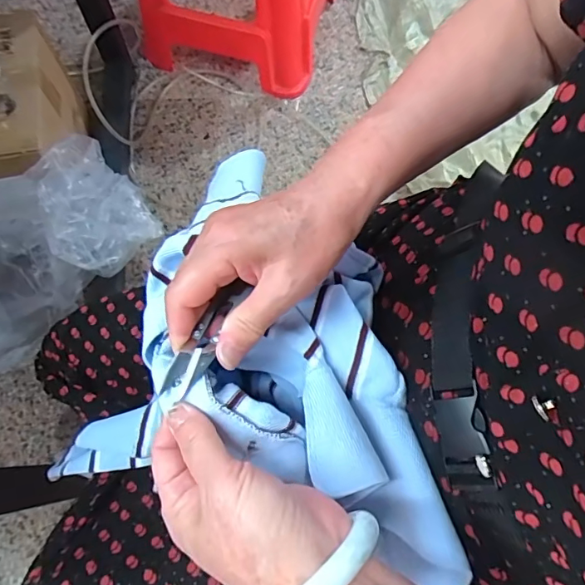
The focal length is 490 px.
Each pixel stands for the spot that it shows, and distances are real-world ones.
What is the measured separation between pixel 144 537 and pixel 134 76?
1.127 meters

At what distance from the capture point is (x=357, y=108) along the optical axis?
4.010ft

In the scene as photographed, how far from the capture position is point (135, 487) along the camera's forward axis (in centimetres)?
43.1

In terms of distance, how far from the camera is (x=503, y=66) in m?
0.286

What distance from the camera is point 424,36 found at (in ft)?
4.176

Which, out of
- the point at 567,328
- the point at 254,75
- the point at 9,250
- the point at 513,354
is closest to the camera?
the point at 567,328

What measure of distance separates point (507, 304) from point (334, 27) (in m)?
1.292

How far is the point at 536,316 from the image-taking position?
20.6 cm

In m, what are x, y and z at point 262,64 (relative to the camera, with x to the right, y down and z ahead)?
(-0.071, -0.531, 1.140)

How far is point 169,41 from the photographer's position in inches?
45.72

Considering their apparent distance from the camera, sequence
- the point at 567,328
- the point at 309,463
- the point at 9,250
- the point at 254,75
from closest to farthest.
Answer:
the point at 567,328
the point at 309,463
the point at 9,250
the point at 254,75

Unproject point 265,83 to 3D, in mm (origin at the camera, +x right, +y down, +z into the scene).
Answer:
(-66, -511, 1196)

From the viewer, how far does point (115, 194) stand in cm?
95.0

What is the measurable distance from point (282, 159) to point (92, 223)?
46.8 cm

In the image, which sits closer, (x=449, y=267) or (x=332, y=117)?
(x=449, y=267)

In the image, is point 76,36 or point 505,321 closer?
point 505,321

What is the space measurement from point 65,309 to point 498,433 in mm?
919

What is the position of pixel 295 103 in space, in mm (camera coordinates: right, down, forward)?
(7, -469, 1215)

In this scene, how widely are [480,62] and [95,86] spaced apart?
1.181 m

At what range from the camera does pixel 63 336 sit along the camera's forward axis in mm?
460

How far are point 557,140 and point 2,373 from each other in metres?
1.066

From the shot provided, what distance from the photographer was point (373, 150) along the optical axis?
0.859ft
